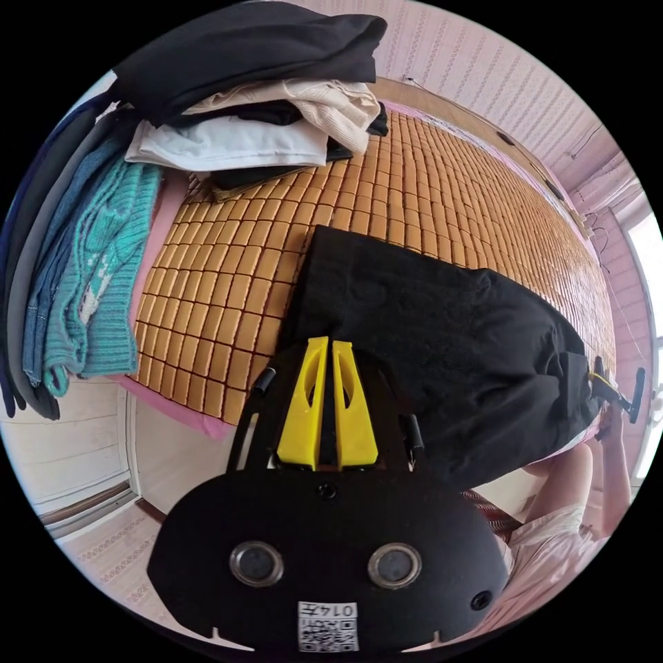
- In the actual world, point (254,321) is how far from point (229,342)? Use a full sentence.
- The segment joining point (254,321) and point (229,342) has a length of 3.7 cm.
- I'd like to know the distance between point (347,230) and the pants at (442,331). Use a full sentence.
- The estimated distance from the pants at (442,331) to point (347,230) is 17.2 cm.
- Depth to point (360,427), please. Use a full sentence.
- The z-distance from the camera to point (360,427) is 7.0 cm.
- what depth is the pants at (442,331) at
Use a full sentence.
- From the viewpoint of this photo, the pants at (442,331) is 20.6 cm away.
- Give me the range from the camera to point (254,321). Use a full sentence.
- In this image, the depth of point (254,321) is roughly 20.3 cm.
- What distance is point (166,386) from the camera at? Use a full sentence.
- The estimated depth of point (166,386) from the camera is 19.0 cm.
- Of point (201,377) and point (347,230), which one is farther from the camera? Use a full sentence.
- Given point (347,230) and point (201,377), the farther one from the lens is point (347,230).
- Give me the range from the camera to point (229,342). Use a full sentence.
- The distance from the camera to point (229,342) is 19.9 cm.
